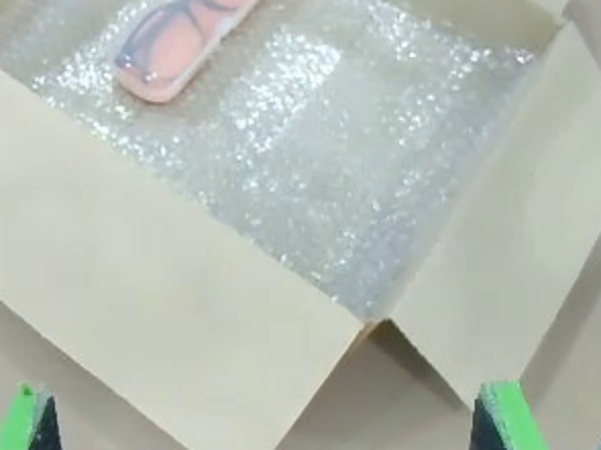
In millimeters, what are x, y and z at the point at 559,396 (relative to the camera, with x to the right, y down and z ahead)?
(184, 121, 493)

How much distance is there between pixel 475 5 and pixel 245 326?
11.38 inches

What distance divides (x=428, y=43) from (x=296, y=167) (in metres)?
0.147

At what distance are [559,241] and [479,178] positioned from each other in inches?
3.57

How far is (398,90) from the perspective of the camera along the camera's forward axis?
0.545 m

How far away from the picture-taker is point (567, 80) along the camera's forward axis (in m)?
0.463

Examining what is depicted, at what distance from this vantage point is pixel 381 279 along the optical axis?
1.600 feet

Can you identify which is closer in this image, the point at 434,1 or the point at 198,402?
the point at 198,402

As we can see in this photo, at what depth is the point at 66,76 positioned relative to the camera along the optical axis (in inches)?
20.67

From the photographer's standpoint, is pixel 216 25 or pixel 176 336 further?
pixel 216 25

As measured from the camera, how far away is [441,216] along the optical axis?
463mm

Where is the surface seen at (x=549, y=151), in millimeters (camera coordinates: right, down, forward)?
(160, -46, 455)

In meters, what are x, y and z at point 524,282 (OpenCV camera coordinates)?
(0.141, 0.036, 0.450)

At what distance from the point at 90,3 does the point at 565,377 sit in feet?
1.500

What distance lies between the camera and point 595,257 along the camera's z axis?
20.82 inches

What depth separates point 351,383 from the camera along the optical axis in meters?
0.485

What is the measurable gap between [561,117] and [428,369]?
0.622 ft

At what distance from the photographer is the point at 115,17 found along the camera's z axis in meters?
0.551

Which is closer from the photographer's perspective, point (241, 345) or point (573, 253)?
point (241, 345)

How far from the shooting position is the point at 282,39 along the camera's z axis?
1.817ft

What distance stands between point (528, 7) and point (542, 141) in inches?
4.23

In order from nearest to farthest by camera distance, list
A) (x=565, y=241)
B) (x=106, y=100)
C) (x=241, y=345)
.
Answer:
(x=241, y=345) < (x=565, y=241) < (x=106, y=100)

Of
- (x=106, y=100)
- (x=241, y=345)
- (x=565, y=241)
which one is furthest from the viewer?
(x=106, y=100)
